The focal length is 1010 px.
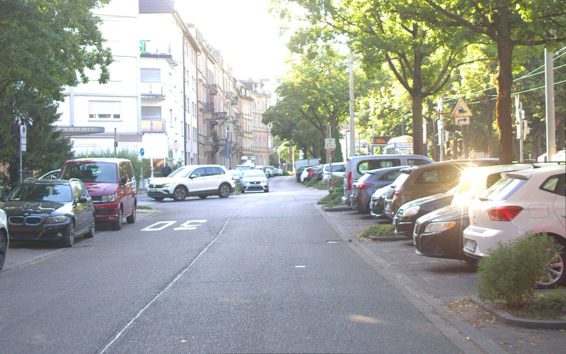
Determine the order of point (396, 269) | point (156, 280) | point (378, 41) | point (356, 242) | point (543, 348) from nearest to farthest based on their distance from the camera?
point (543, 348)
point (156, 280)
point (396, 269)
point (356, 242)
point (378, 41)

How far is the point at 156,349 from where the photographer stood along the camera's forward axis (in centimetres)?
833

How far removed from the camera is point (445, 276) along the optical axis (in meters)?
14.1

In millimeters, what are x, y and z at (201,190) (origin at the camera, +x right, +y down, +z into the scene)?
(-3715, 789, 46864)

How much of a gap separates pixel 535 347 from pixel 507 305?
6.59 ft

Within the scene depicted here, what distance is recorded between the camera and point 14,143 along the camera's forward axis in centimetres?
5333

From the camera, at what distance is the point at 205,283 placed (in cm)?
1357

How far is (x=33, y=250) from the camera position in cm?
2064

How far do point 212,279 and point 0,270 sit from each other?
3.90 meters

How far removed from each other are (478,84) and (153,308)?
60599mm

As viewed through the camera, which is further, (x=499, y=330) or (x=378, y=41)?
(x=378, y=41)

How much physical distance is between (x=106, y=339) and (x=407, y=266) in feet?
25.4

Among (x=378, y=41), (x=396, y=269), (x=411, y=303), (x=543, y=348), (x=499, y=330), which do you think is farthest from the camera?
(x=378, y=41)

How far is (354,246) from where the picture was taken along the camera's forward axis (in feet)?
67.7

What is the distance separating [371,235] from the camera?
22.5m

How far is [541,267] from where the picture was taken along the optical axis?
9432 millimetres

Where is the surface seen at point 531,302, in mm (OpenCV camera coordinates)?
(2411, 1237, 9715)

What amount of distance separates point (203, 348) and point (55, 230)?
44.3ft

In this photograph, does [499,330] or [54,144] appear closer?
[499,330]

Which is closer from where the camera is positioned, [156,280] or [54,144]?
[156,280]

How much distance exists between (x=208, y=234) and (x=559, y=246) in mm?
13943

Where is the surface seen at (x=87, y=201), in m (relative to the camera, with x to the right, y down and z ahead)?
(-4.36, 0.61, 22.69)

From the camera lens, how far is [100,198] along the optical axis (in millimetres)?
24895
